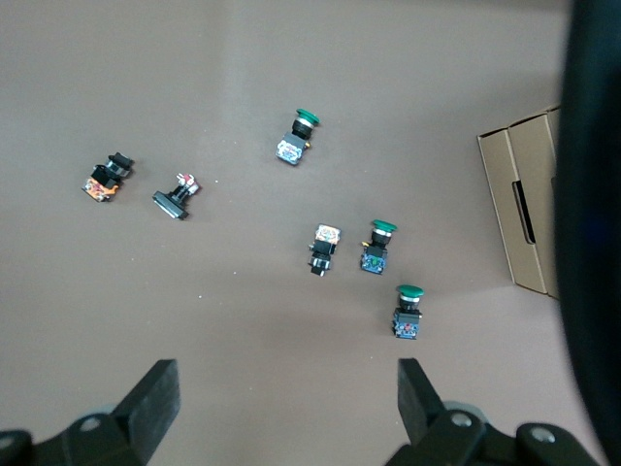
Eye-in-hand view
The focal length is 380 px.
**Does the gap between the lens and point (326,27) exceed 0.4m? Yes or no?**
yes

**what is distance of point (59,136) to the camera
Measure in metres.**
0.572m

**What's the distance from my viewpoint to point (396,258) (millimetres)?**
586mm

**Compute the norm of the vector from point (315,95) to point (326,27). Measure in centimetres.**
10.1cm

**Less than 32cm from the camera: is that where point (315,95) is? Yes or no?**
no

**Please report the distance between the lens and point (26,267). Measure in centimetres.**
58.9cm

